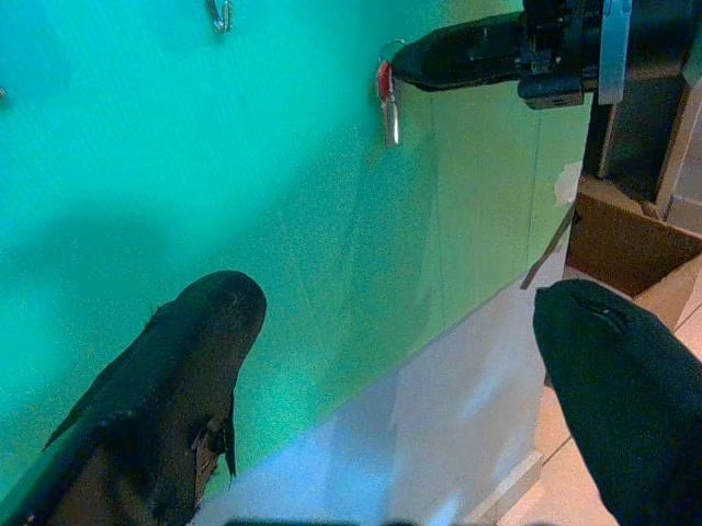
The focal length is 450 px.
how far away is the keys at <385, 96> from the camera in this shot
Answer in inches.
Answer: 10.0
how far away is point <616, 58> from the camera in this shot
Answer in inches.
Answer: 7.3
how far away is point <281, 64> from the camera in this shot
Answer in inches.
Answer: 8.4
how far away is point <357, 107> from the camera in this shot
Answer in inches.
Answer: 9.9
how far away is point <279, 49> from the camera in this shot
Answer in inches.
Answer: 8.3
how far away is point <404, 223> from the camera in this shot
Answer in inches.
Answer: 12.3
